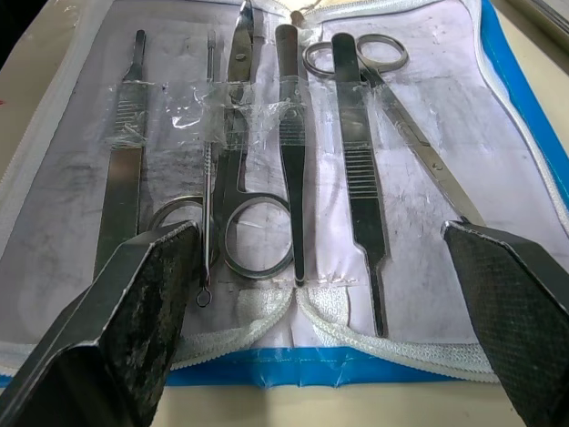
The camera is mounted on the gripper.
Prompt: Tell me which of the point at column 541, row 411 and the point at column 63, row 18 is more distant from the lens. Use a full sentence.
Response: In this photo, of the point at column 541, row 411 and the point at column 63, row 18, the more distant one is the point at column 63, row 18.

Prompt: Camera-to-point at column 403, row 59 range? [metres] Use a full sentence.
Response: The distance from the camera to the point at column 403, row 59 comes out to 0.142 m.

Prompt: The point at column 136, row 295 vs the point at column 45, row 52, which is nearer the lens? Use a full sentence.
Response: From the camera's viewpoint, the closer of the point at column 136, row 295 and the point at column 45, row 52 is the point at column 136, row 295.

Prompt: How far away does the point at column 196, row 195 sit from the point where this was shot? [metres] Use a full sentence.
Response: Along the camera's viewing axis, the point at column 196, row 195 is 0.108 m out.

Prompt: Camera-to-point at column 161, row 46 range? [metres] Use a full sentence.
Response: Along the camera's viewing axis, the point at column 161, row 46 is 0.142 m out.

Prompt: What is the true 3D distance from the point at column 196, row 195 to the point at column 541, row 411? [metres] Use a full sentence.
Response: Between the point at column 196, row 195 and the point at column 541, row 411, the distance is 0.094 m.

